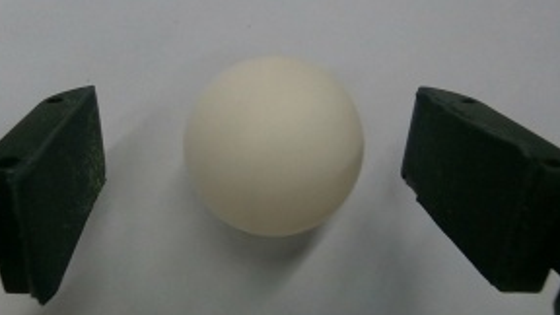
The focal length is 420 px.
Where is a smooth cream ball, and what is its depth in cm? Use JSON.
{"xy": [275, 137], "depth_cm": 8.1}
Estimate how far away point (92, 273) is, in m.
0.10
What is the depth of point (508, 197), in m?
0.07
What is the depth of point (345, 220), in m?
0.11
